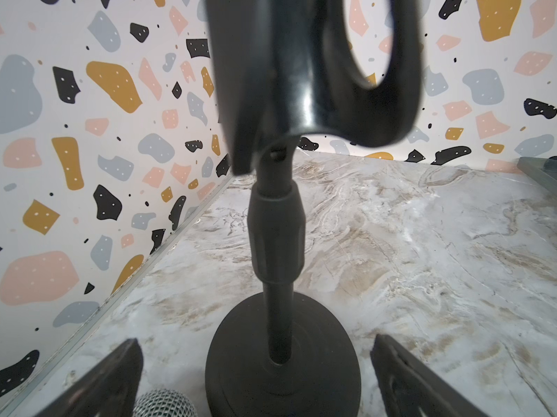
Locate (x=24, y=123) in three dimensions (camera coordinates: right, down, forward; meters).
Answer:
(-0.222, -0.070, 0.187)

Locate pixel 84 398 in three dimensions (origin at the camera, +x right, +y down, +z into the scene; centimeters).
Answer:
(-5.4, 4.9, 5.9)

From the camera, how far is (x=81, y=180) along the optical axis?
0.234 metres

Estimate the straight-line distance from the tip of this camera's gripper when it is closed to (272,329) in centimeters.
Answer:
4.3

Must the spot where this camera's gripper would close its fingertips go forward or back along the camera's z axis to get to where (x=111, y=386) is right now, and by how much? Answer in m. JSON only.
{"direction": "back", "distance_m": 0.024}

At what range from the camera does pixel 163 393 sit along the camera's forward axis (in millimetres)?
136

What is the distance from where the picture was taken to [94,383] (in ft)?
0.209

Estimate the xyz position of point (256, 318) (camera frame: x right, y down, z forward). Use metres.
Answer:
(-0.019, 0.085, 0.189)

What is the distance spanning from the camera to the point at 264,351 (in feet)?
0.555

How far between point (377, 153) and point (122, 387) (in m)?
0.481

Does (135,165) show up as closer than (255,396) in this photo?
No

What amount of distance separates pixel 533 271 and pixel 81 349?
0.428 metres

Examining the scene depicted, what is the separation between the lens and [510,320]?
0.208m

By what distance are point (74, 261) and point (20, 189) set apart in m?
0.085

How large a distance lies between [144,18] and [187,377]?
36.9cm

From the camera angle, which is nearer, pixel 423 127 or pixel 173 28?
pixel 173 28

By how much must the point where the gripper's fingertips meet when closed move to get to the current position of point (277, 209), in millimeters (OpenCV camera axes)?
(8, -53, -9)

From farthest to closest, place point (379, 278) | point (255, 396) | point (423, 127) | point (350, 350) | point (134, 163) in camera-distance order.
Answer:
point (423, 127), point (134, 163), point (379, 278), point (350, 350), point (255, 396)

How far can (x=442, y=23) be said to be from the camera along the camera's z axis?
34.9 centimetres

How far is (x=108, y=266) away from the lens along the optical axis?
27.1 cm

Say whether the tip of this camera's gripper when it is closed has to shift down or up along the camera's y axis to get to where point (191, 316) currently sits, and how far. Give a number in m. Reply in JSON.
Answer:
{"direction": "down", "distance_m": 0.041}

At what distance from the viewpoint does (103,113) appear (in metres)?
0.248

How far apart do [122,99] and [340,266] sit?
30.7 centimetres

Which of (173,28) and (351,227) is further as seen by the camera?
(173,28)

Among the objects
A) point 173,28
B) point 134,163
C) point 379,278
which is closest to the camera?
point 379,278

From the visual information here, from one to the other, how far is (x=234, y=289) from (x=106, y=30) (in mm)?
290

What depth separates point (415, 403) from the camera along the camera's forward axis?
0.072 metres
